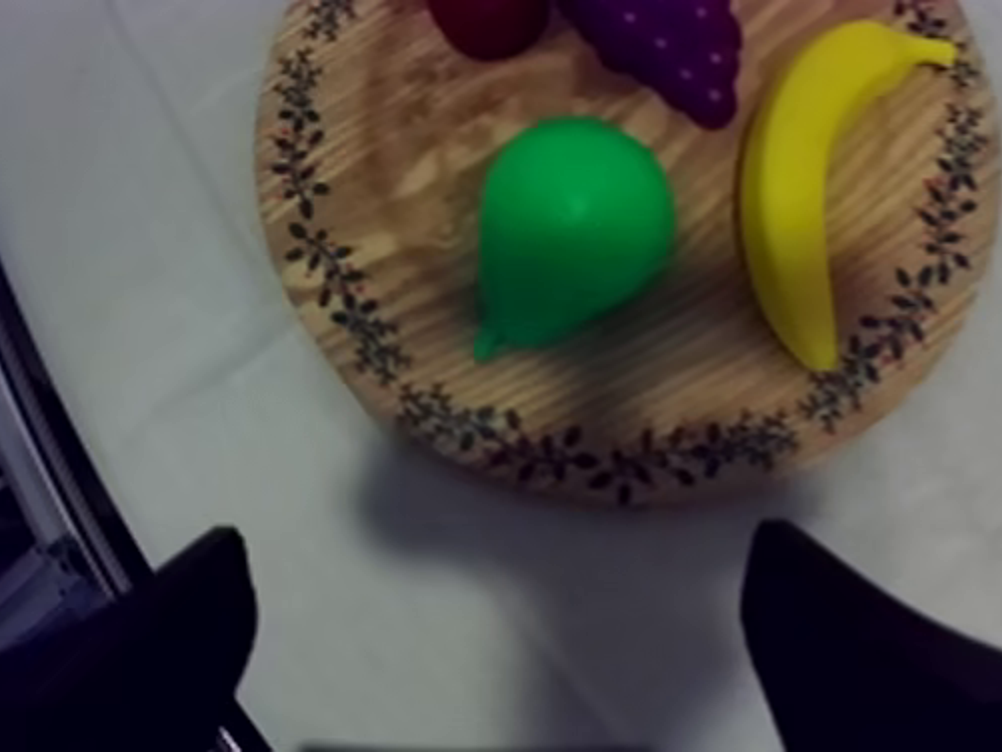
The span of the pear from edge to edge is 6.2 centimeters.
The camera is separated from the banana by 24.4 centimeters.
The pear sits 23.4 centimeters from the camera.
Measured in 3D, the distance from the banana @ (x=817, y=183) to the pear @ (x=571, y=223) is 8.7 centimeters.
